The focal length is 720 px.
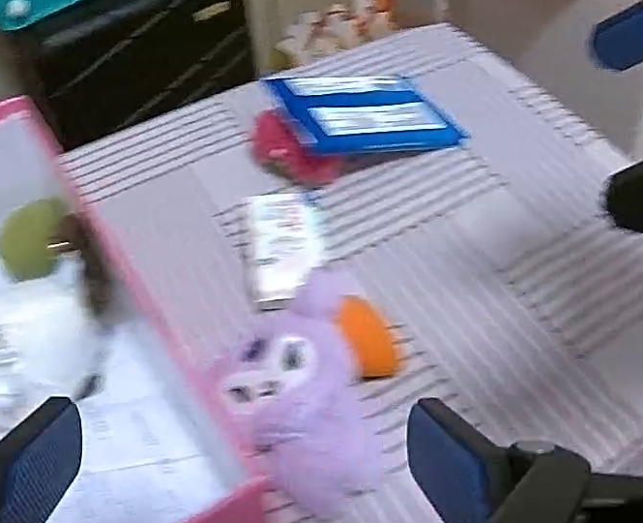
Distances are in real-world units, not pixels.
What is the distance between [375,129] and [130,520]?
287mm

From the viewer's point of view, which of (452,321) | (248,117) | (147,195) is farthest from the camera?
(248,117)

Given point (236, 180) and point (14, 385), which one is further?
point (236, 180)

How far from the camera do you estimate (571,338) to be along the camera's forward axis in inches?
15.53

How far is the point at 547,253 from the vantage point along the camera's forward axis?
1.438 feet

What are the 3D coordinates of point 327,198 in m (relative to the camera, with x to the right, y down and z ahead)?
(0.004, -0.042, 0.480)

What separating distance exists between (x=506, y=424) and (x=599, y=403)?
5.5 centimetres

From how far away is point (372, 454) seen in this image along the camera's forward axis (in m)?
0.328

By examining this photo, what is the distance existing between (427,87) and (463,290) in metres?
0.205

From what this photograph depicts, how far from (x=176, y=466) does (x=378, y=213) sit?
21.0 cm

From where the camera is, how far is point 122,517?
32.9 centimetres

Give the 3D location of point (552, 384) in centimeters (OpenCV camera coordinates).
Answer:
(12.6, 6.6, 37.4)

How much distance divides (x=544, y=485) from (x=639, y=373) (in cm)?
32.0

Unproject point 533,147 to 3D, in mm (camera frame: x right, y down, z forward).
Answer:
(155, -81, 507)

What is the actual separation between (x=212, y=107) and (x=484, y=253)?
247mm

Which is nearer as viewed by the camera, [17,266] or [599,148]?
[17,266]

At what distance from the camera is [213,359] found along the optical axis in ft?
1.297

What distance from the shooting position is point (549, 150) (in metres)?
0.504

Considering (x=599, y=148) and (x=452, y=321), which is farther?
(x=599, y=148)

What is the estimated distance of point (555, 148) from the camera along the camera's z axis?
1.650 feet

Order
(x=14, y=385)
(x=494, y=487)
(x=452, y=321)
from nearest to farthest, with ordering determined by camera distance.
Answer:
(x=494, y=487), (x=14, y=385), (x=452, y=321)

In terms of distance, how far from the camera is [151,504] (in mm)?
333

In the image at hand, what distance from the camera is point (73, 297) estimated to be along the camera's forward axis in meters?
0.350
